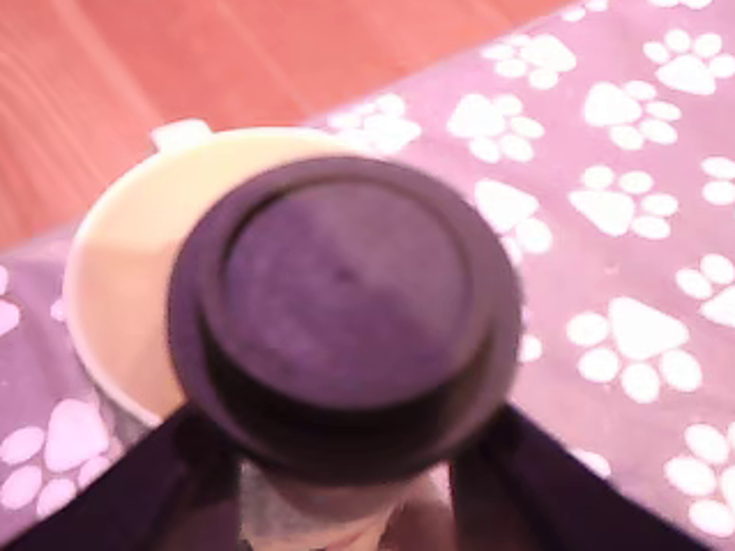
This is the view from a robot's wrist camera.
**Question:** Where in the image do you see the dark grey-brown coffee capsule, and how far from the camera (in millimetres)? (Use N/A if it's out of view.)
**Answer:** (342, 305), 99mm

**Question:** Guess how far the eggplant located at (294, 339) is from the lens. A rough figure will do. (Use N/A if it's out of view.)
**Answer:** N/A

